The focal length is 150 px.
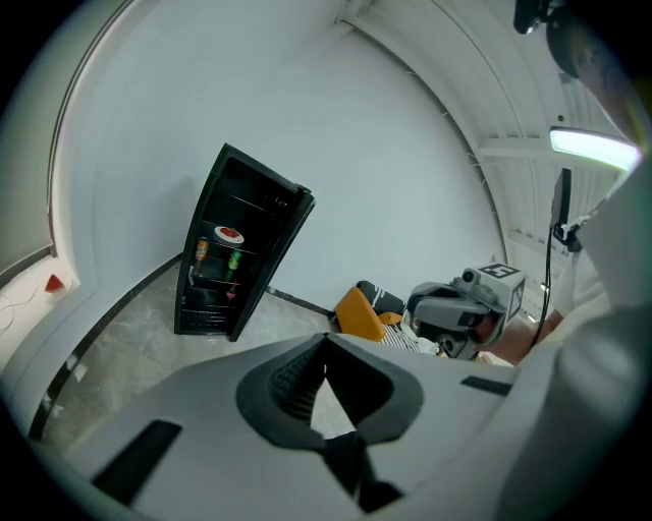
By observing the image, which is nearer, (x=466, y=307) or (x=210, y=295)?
(x=466, y=307)

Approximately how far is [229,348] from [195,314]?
0.331m

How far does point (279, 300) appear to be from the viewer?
1.573 m

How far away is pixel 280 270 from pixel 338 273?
595 millimetres

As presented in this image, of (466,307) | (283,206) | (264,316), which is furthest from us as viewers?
(264,316)

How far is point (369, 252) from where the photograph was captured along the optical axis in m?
1.564

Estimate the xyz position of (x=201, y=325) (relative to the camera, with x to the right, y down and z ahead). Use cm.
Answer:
(-83.6, 43.2, 80.2)

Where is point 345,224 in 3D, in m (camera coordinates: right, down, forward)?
(0.166, -0.329, 1.384)

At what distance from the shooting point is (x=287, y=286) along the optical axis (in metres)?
1.566

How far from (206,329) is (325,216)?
4.125 feet

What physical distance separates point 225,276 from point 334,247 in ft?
3.144

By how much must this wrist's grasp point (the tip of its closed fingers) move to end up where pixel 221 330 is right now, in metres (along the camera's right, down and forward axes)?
(-0.745, 0.435, 0.779)

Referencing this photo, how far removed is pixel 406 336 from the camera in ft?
5.719

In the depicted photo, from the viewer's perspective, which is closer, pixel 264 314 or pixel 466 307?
pixel 466 307

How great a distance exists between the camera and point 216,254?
808 millimetres

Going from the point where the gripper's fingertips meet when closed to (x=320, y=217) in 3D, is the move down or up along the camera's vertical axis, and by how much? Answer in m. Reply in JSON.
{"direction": "up", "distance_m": 0.427}

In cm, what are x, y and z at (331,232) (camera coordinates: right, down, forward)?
(3.5, -25.3, 139.1)

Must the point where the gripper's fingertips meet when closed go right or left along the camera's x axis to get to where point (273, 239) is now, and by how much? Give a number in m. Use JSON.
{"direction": "left", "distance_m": 0.269}

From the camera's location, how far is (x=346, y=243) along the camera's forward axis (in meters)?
1.470

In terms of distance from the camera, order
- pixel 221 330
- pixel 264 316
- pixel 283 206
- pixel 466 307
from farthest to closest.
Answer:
pixel 264 316
pixel 221 330
pixel 283 206
pixel 466 307

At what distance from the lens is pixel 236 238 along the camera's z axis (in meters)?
0.721

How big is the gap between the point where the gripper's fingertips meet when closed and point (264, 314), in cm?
142.3

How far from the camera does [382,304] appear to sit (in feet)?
5.969

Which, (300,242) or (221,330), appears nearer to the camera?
(221,330)

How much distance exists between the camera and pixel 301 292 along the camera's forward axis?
64.26 inches

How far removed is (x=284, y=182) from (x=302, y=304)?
1390 millimetres

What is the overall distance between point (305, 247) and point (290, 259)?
18.3cm
